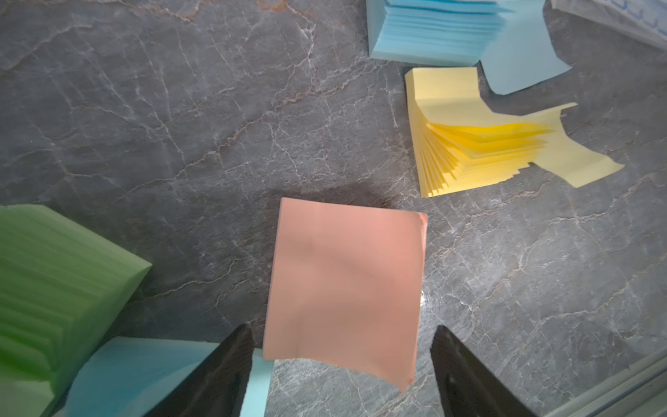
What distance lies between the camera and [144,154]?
114 mm

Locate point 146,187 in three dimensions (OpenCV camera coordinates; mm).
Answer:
(-94, -9, 114)

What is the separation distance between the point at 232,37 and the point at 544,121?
22.3cm

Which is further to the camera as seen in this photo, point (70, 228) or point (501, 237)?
point (501, 237)

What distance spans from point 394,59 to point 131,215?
0.169 metres

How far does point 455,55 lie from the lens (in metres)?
0.150

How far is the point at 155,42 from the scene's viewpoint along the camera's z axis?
0.117 m

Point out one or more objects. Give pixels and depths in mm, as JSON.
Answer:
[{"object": "loose salmon pink page", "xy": [347, 288], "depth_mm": 112}]

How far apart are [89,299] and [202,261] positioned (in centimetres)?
4.1

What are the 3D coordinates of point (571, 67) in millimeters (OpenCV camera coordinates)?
(192, -108, 192)

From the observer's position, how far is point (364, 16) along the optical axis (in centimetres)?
14.7

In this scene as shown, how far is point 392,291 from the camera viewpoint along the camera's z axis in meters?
0.117

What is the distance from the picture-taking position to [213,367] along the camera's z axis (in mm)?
70

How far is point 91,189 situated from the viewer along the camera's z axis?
10.9cm

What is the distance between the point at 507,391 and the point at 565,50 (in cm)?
25.3

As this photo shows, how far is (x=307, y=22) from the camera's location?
0.450 ft

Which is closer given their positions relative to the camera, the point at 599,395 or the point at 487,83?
the point at 487,83
